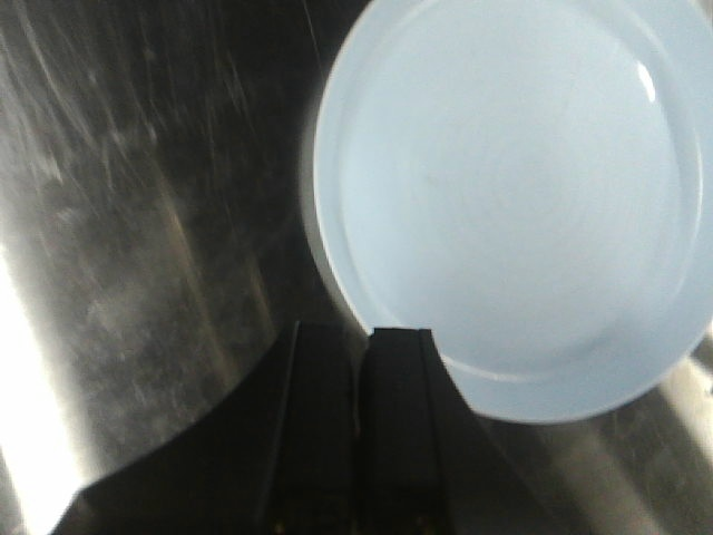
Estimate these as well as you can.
**Question:** Does the surface at column 157, row 252 lie farther from the camera than the surface at column 700, row 125? (Y/N)
**Answer:** N

**Question:** How far is the surface at column 269, row 157 from me, looking through this camera (cm)? Just the number.
**Answer:** 21

**Question:** Tell me the distance from the viewpoint to the surface at column 553, row 398. In cm, please. Just the number.
**Answer:** 23

**Question:** Depth estimate for the surface at column 580, row 456, please. In cm, please. Just the number.
**Answer:** 23

**Question:** The surface at column 683, row 45 and the surface at column 553, row 398: distance (cm)? Just the number.
**Answer:** 15

